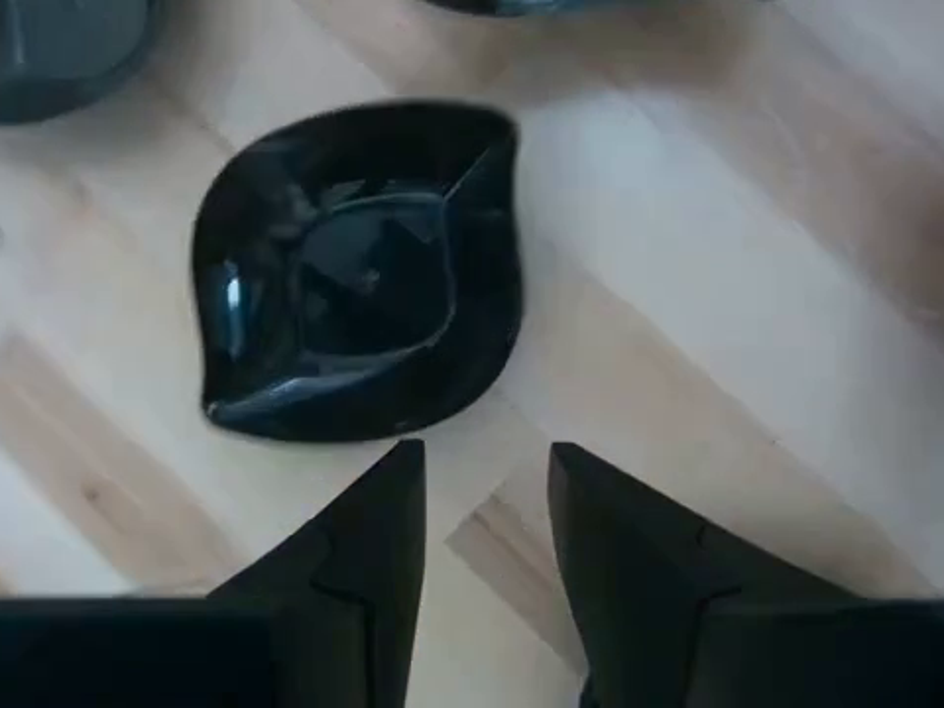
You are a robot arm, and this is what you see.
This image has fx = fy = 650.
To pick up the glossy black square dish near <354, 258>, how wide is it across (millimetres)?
88 mm.
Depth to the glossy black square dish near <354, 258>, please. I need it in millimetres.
167 mm.
